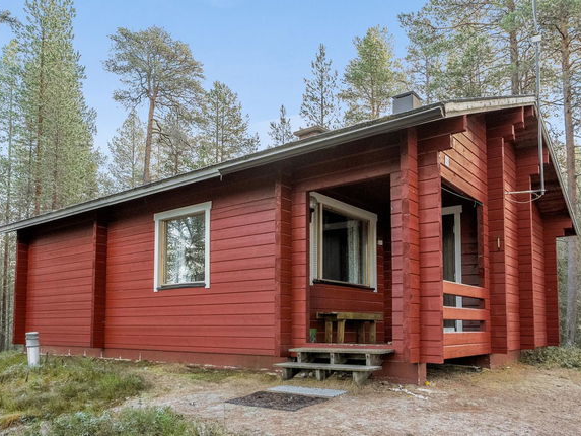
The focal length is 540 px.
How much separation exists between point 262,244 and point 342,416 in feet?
10.5

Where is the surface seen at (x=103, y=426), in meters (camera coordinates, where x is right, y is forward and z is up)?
(-1.30, 3.72, -1.45)

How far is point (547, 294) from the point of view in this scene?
10.4m

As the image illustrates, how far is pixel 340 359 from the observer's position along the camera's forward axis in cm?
592

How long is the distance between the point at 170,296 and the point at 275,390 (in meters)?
3.44

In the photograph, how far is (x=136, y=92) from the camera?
802 inches

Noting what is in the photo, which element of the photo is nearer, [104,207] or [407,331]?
[407,331]

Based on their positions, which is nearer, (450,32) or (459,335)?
(459,335)

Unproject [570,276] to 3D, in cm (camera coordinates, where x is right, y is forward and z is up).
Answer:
(720, 1387, -150)

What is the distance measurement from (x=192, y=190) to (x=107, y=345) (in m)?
3.39

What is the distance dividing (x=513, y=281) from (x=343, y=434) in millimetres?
5192

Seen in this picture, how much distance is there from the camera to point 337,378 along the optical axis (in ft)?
18.9

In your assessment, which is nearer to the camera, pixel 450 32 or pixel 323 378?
pixel 323 378

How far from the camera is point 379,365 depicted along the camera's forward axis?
18.1 ft

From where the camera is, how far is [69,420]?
3.83m

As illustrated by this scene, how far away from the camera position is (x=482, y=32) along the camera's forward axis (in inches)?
594

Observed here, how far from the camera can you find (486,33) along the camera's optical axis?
600 inches

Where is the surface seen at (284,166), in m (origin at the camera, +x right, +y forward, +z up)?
(-0.08, 6.84, 0.65)

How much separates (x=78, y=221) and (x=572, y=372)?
28.5ft

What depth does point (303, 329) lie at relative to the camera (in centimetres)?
664

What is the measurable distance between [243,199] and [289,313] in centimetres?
171

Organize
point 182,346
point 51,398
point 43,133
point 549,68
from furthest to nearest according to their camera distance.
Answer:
point 43,133
point 549,68
point 182,346
point 51,398

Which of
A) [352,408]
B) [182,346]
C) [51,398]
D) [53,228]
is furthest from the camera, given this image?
[53,228]
